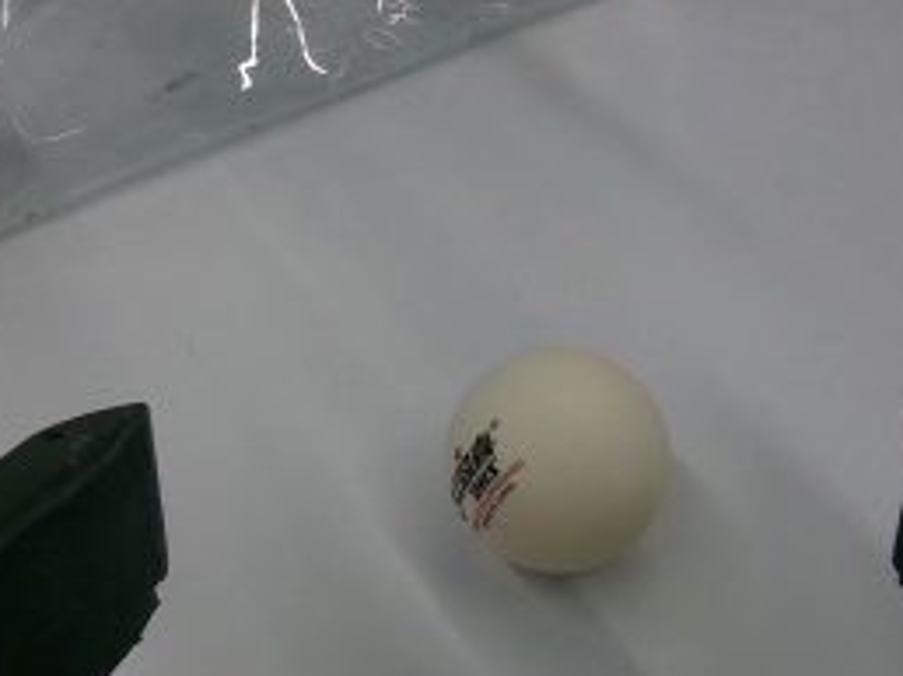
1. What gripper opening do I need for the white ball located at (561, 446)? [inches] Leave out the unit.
1.4
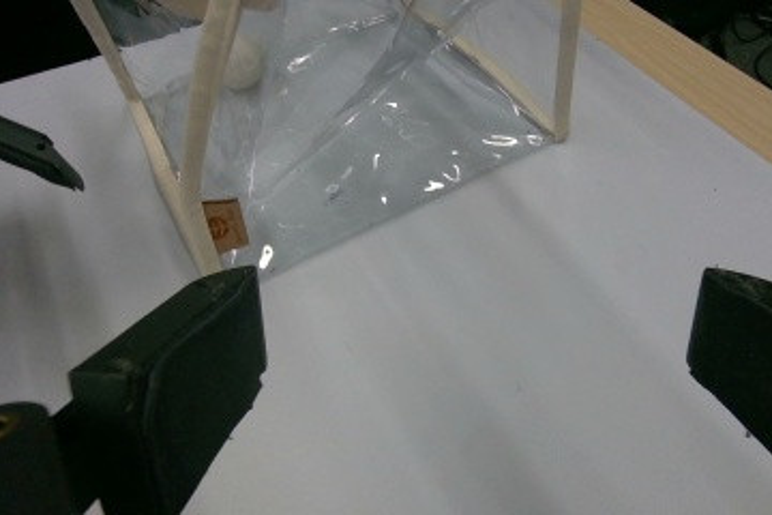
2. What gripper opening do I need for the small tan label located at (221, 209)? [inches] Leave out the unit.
0.7
